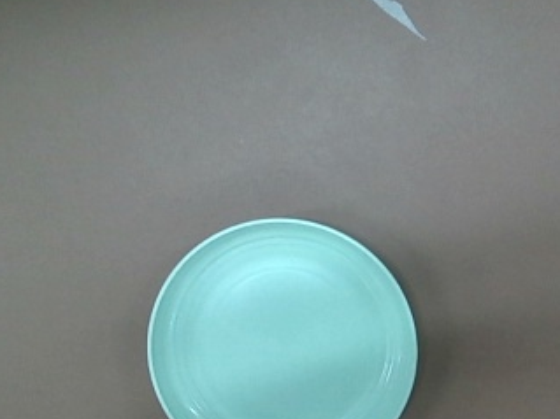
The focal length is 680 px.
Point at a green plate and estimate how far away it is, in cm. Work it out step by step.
Pixel: (283, 342)
Edges: (148, 349), (416, 349)
Apparent span = 416 − 148 = 268 px
Real span ≈ 19.8 cm
Distance = focal length × real span ÷ apparent span = 680 × 19.8 ÷ 268 = 50.2 cm
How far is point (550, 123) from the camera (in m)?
0.494
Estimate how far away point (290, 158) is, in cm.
50.1
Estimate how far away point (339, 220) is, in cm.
50.8
